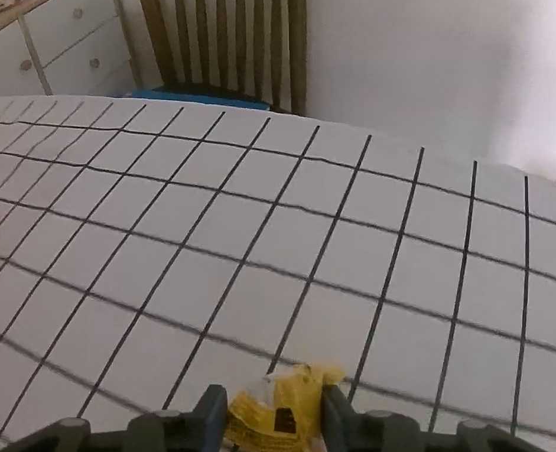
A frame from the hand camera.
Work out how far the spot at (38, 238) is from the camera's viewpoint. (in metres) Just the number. 0.256
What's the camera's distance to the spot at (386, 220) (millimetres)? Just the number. 243
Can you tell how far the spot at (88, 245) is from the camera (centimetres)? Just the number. 24.7
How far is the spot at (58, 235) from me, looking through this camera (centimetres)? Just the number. 25.6
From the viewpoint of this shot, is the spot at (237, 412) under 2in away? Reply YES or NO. NO
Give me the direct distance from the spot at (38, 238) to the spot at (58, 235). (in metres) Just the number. 0.016
